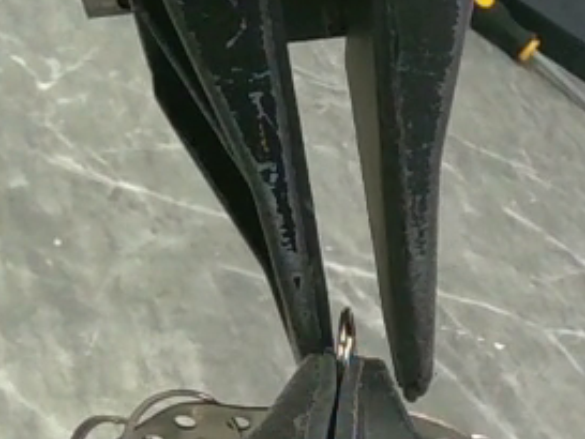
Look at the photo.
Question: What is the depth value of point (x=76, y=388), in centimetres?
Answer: 35.0 centimetres

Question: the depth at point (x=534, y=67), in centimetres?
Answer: 63.7 centimetres

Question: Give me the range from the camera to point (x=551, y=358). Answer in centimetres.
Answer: 45.3 centimetres

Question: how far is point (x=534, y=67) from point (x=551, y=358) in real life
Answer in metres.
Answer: 0.257 metres

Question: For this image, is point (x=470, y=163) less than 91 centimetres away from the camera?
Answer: yes

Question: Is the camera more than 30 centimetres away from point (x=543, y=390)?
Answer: yes

